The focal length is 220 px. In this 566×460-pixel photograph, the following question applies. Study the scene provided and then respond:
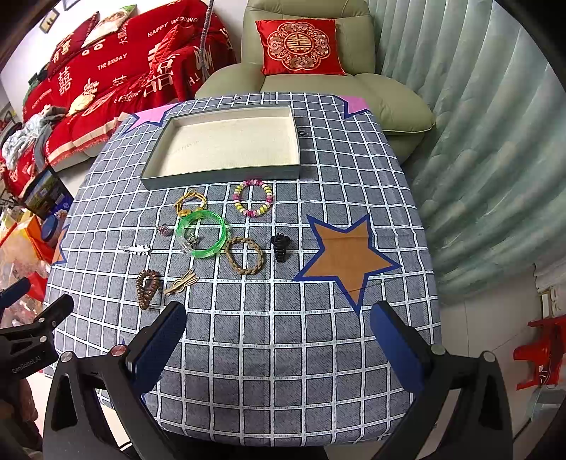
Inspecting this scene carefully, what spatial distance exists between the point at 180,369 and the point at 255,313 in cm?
13.0

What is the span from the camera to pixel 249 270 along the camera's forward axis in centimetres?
28.6

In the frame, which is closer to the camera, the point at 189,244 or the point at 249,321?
the point at 249,321

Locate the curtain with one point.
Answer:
(478, 142)

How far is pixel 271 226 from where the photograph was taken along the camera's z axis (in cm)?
31.8

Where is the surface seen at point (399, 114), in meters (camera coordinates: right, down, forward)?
(0.466, -0.489, 0.632)

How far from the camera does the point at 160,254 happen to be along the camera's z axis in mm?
300

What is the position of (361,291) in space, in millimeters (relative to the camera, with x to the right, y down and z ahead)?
(114, 67, 278)

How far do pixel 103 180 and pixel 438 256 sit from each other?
1.162 m

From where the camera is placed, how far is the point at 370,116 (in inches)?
18.00

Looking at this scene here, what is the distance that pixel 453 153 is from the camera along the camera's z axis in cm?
58.4

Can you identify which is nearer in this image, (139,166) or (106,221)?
(106,221)

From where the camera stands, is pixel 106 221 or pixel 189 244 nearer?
pixel 189 244

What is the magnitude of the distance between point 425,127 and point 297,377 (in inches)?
36.90

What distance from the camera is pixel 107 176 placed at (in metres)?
0.384

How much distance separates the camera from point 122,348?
0.066 meters

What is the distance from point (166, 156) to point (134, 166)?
8.8 cm

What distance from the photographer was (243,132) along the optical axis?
41.8 cm
